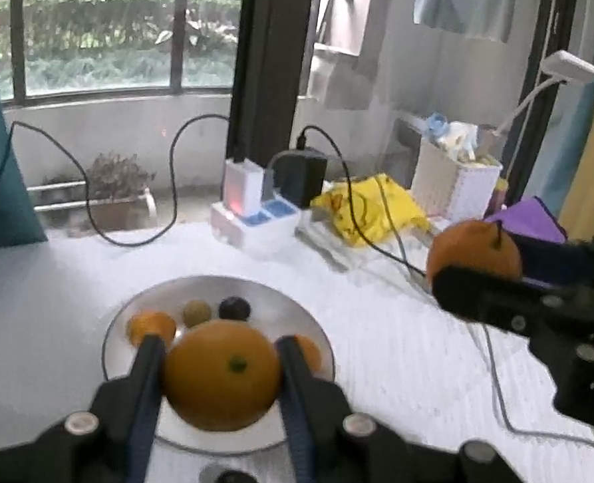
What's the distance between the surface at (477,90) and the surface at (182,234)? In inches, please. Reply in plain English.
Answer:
29.9 in
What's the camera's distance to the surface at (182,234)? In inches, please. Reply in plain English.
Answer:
Roughly 18.3 in from the viewpoint.
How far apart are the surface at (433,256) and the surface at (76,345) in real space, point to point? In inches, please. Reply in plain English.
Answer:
That's roughly 11.1 in.
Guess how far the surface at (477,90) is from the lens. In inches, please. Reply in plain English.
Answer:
33.2 in from the camera.
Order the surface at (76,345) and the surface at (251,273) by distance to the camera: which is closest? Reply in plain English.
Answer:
The surface at (76,345), it seems.
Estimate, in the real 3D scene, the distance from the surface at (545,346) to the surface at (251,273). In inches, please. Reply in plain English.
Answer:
I'd say 13.4 in.
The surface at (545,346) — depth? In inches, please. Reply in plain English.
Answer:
Approximately 4.2 in.
